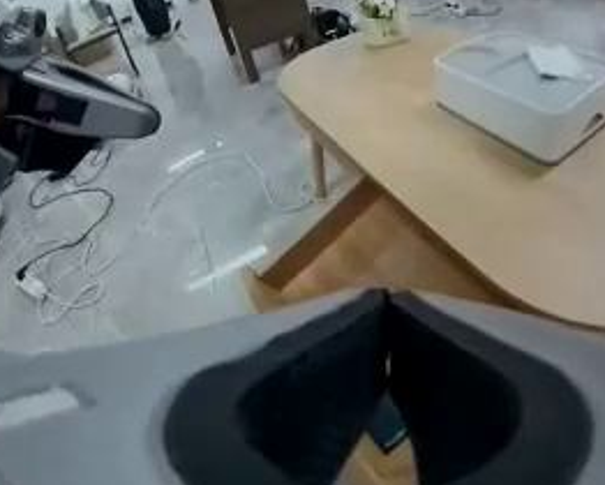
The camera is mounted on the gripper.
The estimated depth of the drawer at (398, 266) from the camera is 21.5 in.
From where the picture was taken, point (151, 24) is about 134.9 in away.
The distance from the camera to point (571, 199) comes out to 14.1 in.
From the lens, point (488, 174) is about 16.9 in away.
Point (234, 259) is at a depth of 44.3 in.
In camera coordinates, point (148, 183) has a depth of 60.6 in.
